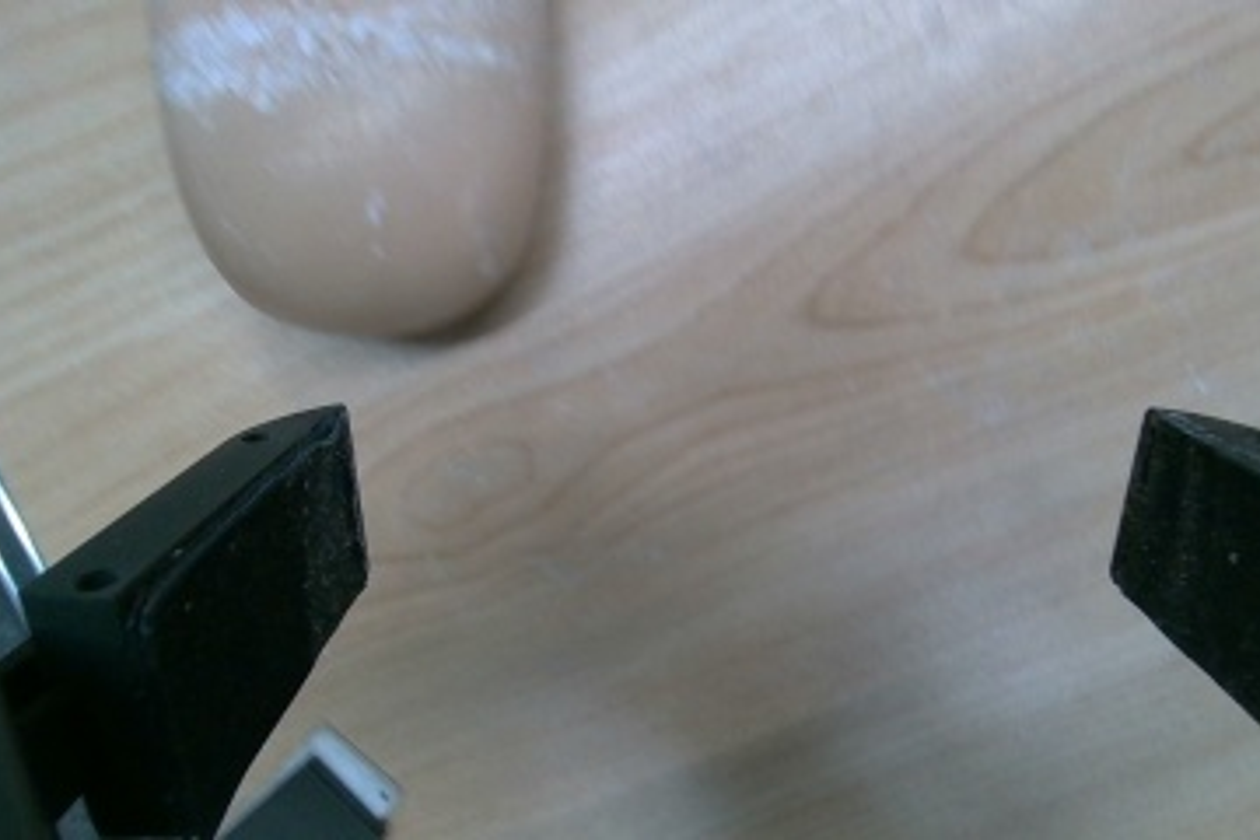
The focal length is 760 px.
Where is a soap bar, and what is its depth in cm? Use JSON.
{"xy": [351, 159], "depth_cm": 10.3}
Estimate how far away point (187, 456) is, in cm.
13.6
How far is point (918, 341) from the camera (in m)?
0.127
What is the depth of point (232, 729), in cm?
6.5
